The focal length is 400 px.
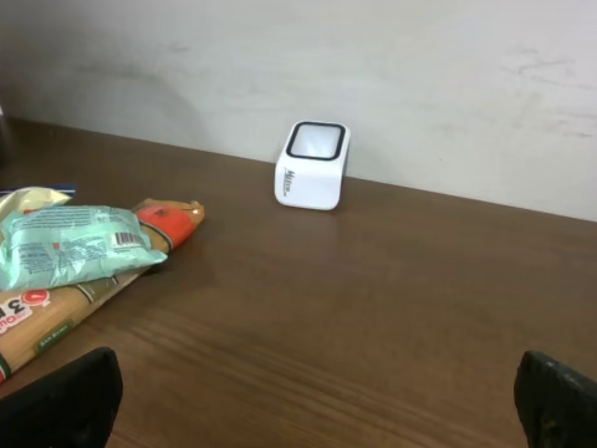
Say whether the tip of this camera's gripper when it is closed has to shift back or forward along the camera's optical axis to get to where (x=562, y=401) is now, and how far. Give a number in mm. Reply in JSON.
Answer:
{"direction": "back", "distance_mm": 20}

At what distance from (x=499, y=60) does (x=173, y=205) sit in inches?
17.58

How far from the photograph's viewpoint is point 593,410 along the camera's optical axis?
0.07 metres

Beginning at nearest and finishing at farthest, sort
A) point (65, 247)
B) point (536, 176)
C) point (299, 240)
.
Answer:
point (65, 247) < point (299, 240) < point (536, 176)

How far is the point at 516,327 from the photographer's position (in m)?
0.35

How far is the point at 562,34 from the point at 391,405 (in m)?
0.47

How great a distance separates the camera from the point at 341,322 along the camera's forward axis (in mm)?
359

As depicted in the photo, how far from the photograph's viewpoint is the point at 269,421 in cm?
27.3

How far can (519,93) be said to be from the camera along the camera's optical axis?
0.51 meters

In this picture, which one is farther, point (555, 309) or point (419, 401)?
point (555, 309)

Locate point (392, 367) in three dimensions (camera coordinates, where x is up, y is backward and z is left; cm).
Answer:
(-11.3, -31.4, -7.4)

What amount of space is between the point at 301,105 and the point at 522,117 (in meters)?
0.32

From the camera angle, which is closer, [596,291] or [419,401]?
[419,401]

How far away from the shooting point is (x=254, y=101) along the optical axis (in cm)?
67.5

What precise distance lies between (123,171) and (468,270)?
1.775 feet

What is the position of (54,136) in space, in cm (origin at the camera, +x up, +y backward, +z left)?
(17.6, -82.5, 48.9)

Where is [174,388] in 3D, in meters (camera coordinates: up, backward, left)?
(-0.120, -0.297, 0.090)

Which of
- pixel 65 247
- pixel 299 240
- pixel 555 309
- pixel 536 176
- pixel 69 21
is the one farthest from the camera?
pixel 69 21

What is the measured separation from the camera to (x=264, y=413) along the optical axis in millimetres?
278

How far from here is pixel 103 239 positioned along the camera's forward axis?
0.36 m

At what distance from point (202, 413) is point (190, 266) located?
18.3 cm

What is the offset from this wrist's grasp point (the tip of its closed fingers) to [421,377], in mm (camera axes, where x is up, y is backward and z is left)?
(-84, -211, -90)

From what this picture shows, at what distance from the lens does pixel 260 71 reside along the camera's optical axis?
0.65m

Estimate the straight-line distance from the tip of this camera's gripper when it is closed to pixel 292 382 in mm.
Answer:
223

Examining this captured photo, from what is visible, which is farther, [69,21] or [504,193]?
[69,21]

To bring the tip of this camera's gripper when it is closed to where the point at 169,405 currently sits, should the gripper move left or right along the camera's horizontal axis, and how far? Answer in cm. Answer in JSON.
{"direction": "left", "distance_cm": 9.3}

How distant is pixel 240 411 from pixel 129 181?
0.46m
